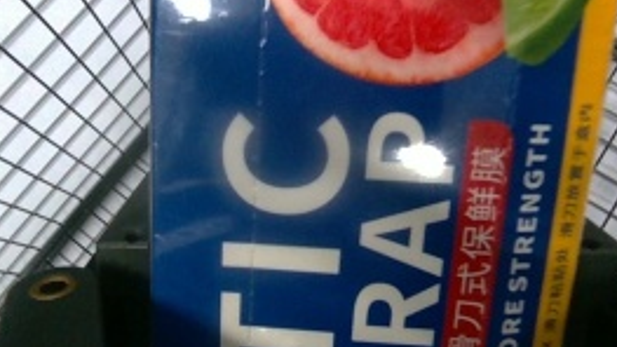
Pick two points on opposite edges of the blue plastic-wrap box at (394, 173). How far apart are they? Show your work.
Actual span ≈ 4.6 cm
Opposite edges: (151, 173), (592, 173)
Span in the image = 592 - 151 = 441 px
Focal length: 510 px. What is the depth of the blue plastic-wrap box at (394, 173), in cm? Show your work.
Depth = focal length * actual span / span in the image = 510 * 4.6 / 441 = 5.3 cm
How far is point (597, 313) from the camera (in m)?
0.06
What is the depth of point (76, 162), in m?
0.20
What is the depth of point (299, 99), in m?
0.05
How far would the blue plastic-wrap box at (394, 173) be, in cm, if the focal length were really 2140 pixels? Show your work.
Depth = focal length * actual span / span in the image = 2140 * 4.6 / 441 = 22.3 cm
